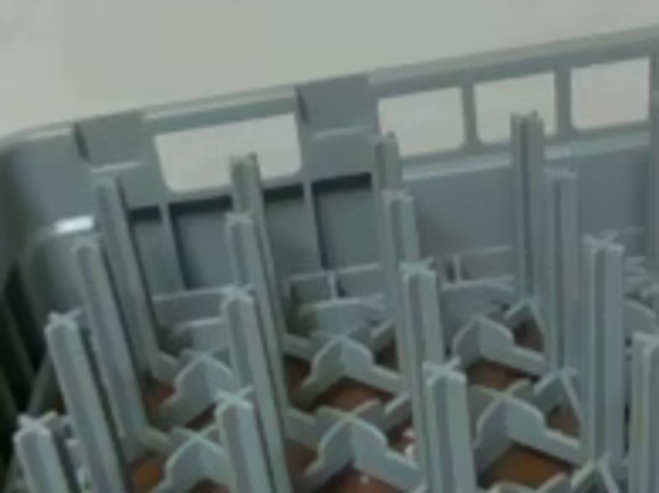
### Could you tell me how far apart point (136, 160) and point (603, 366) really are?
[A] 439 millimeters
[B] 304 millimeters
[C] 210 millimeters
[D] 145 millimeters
[C] 210 millimeters

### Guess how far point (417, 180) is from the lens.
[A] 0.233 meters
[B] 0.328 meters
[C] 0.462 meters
[C] 0.462 meters

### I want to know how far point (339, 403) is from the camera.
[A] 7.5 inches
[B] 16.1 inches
[B] 16.1 inches

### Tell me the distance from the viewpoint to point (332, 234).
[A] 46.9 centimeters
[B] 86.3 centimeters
[A] 46.9 centimeters

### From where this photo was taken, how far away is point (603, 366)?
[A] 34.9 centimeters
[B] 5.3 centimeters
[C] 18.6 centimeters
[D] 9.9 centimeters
[A] 34.9 centimeters

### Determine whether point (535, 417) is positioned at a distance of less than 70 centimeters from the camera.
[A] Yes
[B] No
[A] Yes

